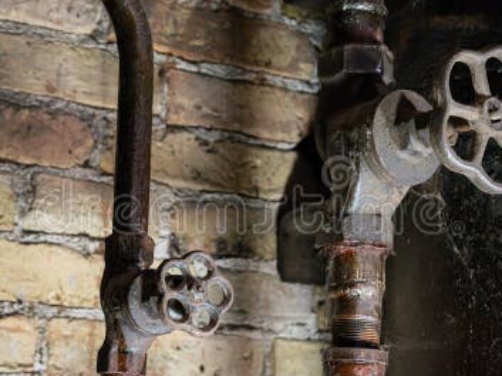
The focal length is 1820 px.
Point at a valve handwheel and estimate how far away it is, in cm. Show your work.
Location: (488, 120)
Edges: (481, 51), (494, 192)
Apparent size = √((494 − 481)² + (192 − 51)²) = 142 px
Actual size ≈ 11.8 cm
Depth = focal length × actual size / apparent size = 1820 × 11.8 / 142 = 151.2 cm
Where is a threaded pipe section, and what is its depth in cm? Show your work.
Location: (356, 294)
Edges: (354, 244), (356, 346)
Apparent size = √((356 − 354)² + (346 − 244)²) = 102 px
Actual size ≈ 9.2 cm
Depth = focal length × actual size / apparent size = 1820 × 9.2 / 102 = 164.2 cm
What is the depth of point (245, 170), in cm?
182.0
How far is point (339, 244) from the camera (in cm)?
163.2
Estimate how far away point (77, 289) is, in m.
1.713
